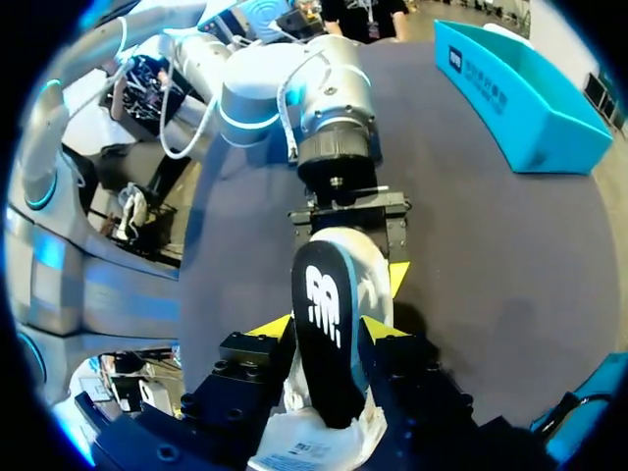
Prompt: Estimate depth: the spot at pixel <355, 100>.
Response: Approximately 19.0cm.

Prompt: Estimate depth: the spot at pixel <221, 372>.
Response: Approximately 6.5cm.

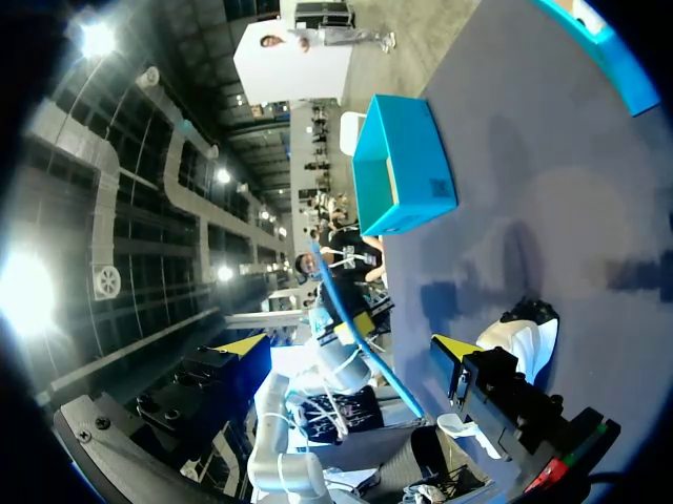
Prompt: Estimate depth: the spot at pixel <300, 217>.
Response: Approximately 727.4cm.

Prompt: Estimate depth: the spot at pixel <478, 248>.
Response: Approximately 37.7cm.

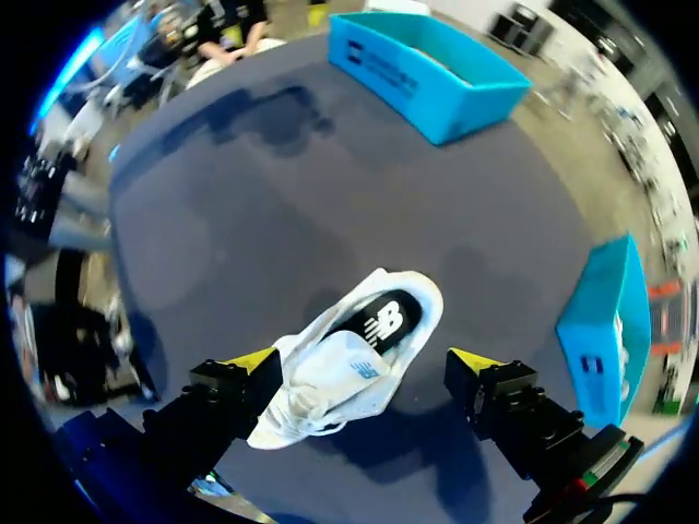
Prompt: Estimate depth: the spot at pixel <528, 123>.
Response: Approximately 43.3cm.

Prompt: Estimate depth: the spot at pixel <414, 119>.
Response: Approximately 34.7cm.

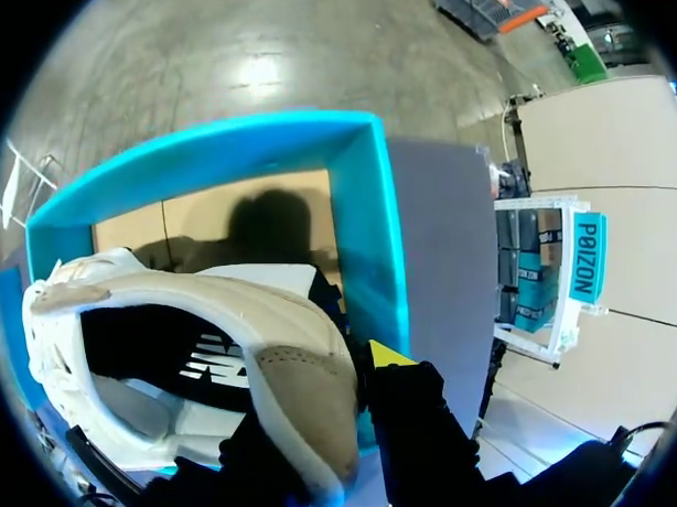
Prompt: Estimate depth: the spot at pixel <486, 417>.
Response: Approximately 143.2cm.

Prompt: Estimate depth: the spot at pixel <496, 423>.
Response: Approximately 129.5cm.

